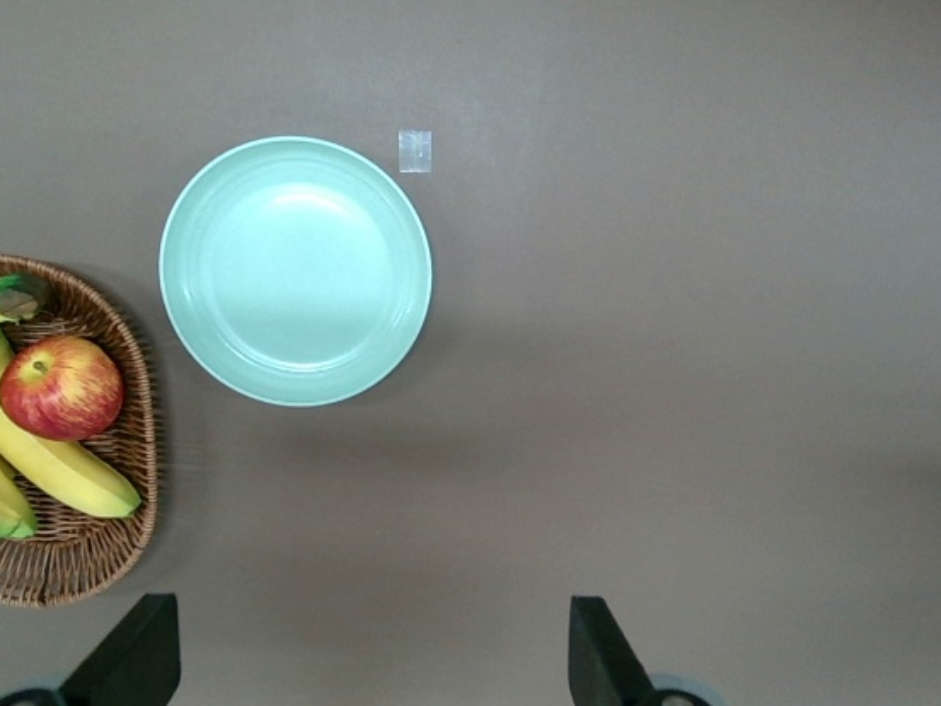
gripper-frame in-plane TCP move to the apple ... 0.23 m left, then 0.02 m up.
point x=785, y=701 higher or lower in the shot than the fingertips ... Lower.
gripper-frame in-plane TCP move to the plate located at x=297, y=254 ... 0.08 m left, then 0.11 m up.
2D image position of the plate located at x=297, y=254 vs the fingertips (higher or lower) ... Higher.
